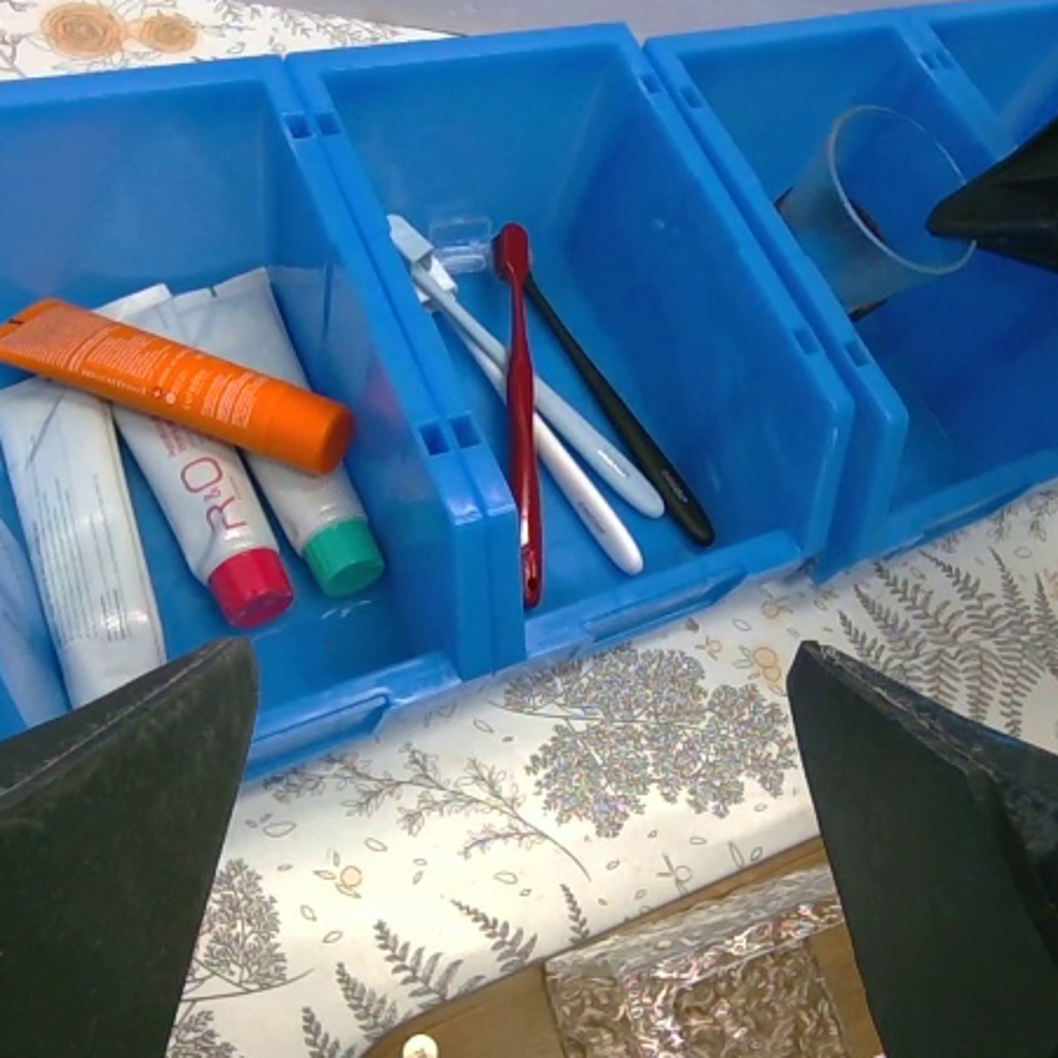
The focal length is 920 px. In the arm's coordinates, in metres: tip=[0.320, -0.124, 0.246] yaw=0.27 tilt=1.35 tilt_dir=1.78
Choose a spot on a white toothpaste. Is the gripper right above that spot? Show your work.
White toothpaste: at (188, 489)
Spot straight below the gripper: (370, 861)
Offset right in the image: about -0.084 m
Offset up in the image: about 0.129 m
Image right, in the arm's axes = (cos(yaw), sin(yaw)) = (cos(0.27), sin(0.27)) = (0.964, 0.267)
Image up, in the arm's axes = (-sin(yaw), cos(yaw)) = (-0.267, 0.964)
Move = offset right * image right + offset up * image up = -0.084 * (0.964, 0.267) + 0.129 * (-0.267, 0.964) = (-0.115, 0.102) m
Target = tip + move = (0.320, -0.124) + (-0.115, 0.102) = (0.205, -0.022) m
Distance to move = sqrt((-0.115)^2 + 0.102^2) = 0.154 m
Lined up (within 0.02 m)? 0.154 >= 0.02, so no
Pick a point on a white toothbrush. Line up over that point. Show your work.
White toothbrush: at (547, 432)
Spot straight below the gripper: (370, 861)
Offset right in the image: about 0.063 m
Offset up in the image: about 0.186 m
Image right, in the arm's axes = (cos(yaw), sin(yaw)) = (cos(0.27), sin(0.27)) = (0.964, 0.267)
Image up, in the arm's axes = (-sin(yaw), cos(yaw)) = (-0.267, 0.964)
Move = offset right * image right + offset up * image up = 0.063 * (0.964, 0.267) + 0.186 * (-0.267, 0.964) = (0.011, 0.196) m
Target = tip + move = (0.320, -0.124) + (0.011, 0.196) = (0.331, 0.072) m
Distance to move = sqrt(0.011^2 + 0.196^2) = 0.196 m
Already lined up (within 0.02 m)? 0.196 >= 0.02, so no
